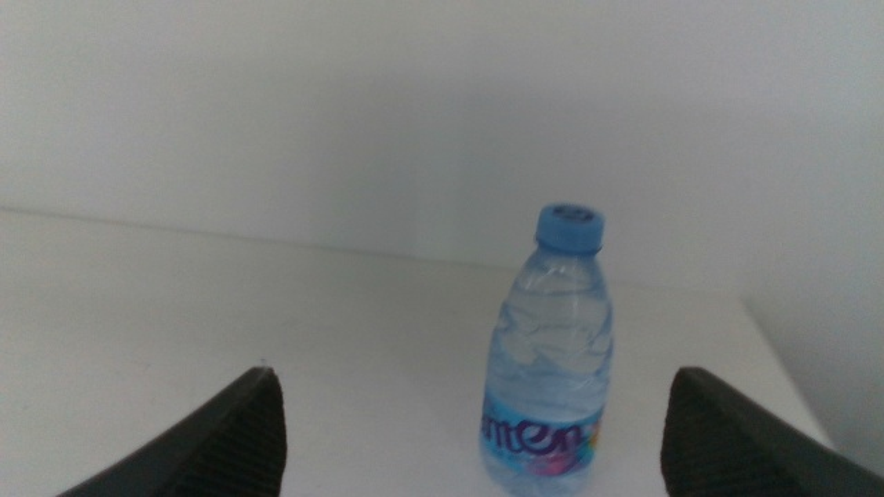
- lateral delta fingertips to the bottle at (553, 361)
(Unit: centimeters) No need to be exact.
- Roughly 5 centimeters right.
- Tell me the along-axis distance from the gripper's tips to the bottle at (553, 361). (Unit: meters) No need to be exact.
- 0.17 meters along the approach axis.
